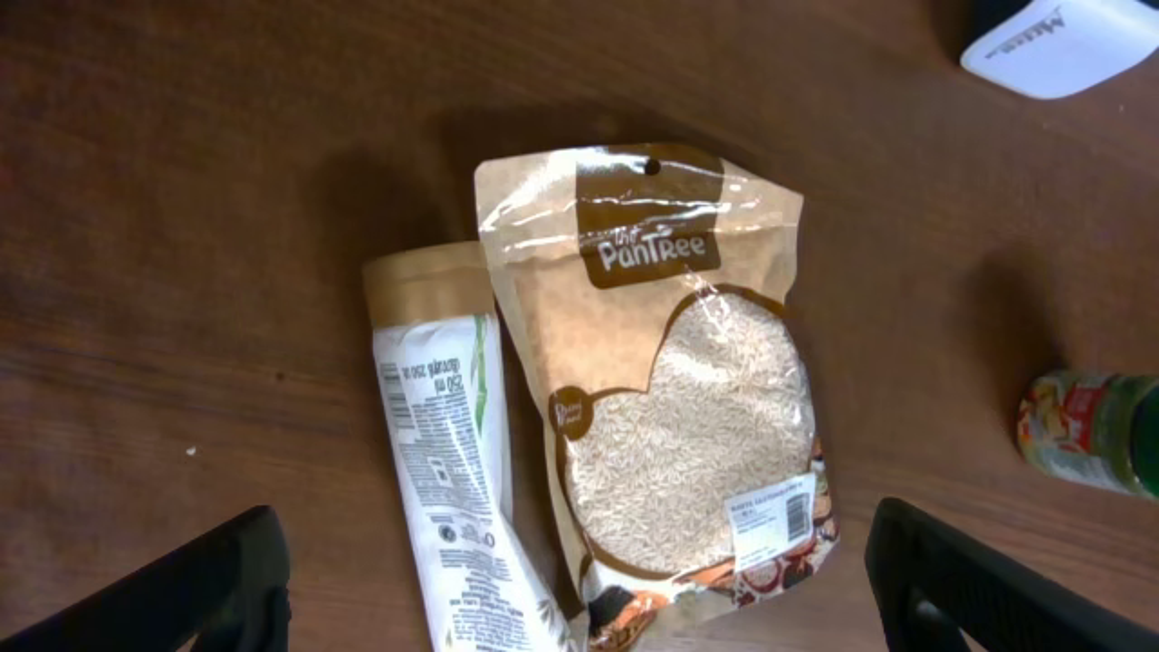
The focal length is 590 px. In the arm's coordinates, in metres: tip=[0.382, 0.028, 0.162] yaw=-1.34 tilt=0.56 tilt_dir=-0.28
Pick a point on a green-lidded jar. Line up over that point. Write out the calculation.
Green-lidded jar: pixel (1089, 413)
Where the gripper would land: (478, 427)
Gap right in the picture ≈ 0.341 m
Gap up in the picture ≈ -0.005 m, after correcting for the viewing angle (in raw pixels, the point is above the landing spot)
Picture right, in the arm's axes = (cos(yaw), sin(yaw)) = (cos(-1.34), sin(-1.34)) = (0.229, -0.973)
Picture up, in the arm's axes = (-sin(yaw), cos(yaw)) = (0.973, 0.229)
Move = gap right × picture right + gap up × picture up = 0.341 × (0.229, -0.973) + (-0.005) × (0.973, 0.229) = (0.073, -0.333) m
New position = tip + move = (0.382, 0.028) + (0.073, -0.333) = (0.455, -0.305) m
Length of the move = √(0.073² + (-0.333)²) = 0.341 m
Lined up before the move (within 0.02 m)? 0.341 ≥ 0.02, so no
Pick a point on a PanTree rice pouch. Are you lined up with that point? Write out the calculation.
PanTree rice pouch: pixel (638, 236)
Where the gripper would land: (478, 427)
Gap right in the picture ≈ 0.076 m
Gap up in the picture ≈ 0.081 m
Picture right, in the arm's axes = (cos(yaw), sin(yaw)) = (cos(-1.34), sin(-1.34)) = (0.229, -0.973)
Picture up, in the arm's axes = (-sin(yaw), cos(yaw)) = (0.973, 0.229)
Move = gap right × picture right + gap up × picture up = 0.076 × (0.229, -0.973) + 0.081 × (0.973, 0.229) = (0.096, -0.055) m
New position = tip + move = (0.382, 0.028) + (0.096, -0.055) = (0.478, -0.027) m
Length of the move = √(0.096² + (-0.055)²) = 0.111 m
Lined up (within 0.02 m)? 0.111 ≥ 0.02, so no
